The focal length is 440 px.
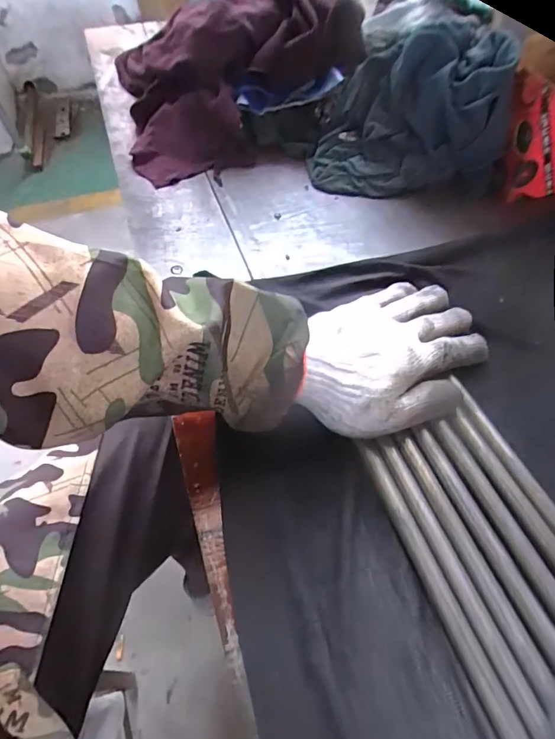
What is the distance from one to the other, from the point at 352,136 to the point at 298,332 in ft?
1.260

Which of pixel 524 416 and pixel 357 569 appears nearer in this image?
pixel 357 569

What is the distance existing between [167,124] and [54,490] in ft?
1.507

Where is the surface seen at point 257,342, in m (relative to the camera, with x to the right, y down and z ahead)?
(-0.013, -0.017, 0.269)

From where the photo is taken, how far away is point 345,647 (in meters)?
0.252

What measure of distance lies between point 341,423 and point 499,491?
0.120m

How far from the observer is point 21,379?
8.71 inches

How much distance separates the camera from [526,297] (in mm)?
423

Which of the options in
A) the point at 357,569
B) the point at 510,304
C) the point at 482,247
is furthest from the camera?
the point at 482,247

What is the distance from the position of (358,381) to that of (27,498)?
0.290 meters

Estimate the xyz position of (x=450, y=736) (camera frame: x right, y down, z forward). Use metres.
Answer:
(0.093, 0.196, 0.234)

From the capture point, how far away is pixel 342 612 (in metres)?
0.263

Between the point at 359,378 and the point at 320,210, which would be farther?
the point at 320,210

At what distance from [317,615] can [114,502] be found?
0.209 metres

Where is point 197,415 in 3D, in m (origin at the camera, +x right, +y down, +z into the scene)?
(-0.063, 0.037, 0.345)

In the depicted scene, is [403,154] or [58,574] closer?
[58,574]

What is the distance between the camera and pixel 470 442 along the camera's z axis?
0.318 metres

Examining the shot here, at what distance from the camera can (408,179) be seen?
1.728 feet

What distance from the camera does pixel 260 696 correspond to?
23.7 centimetres

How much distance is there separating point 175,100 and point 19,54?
5.705ft

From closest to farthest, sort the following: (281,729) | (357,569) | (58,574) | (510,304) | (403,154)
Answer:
(281,729) → (357,569) → (58,574) → (510,304) → (403,154)

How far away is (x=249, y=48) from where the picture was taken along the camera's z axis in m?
0.560

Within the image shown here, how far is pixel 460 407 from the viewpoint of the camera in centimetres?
32.8
